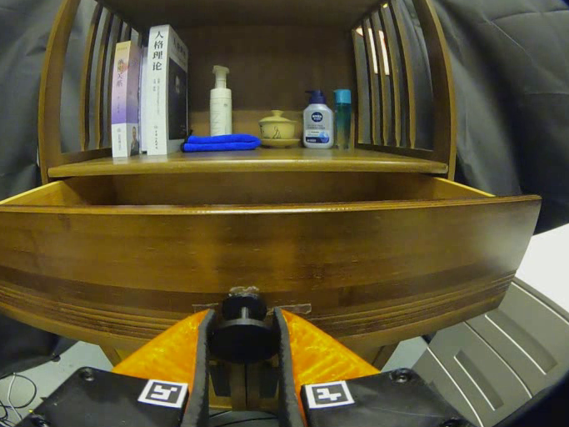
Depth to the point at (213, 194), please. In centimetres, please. 40.5
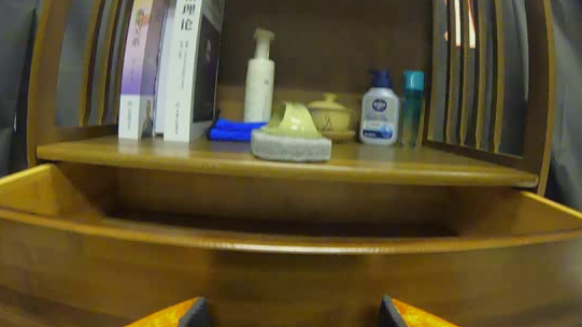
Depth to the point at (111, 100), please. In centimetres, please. 45.4
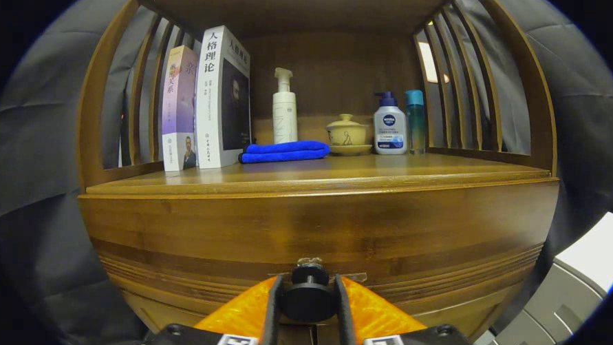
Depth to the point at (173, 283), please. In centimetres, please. 16.1
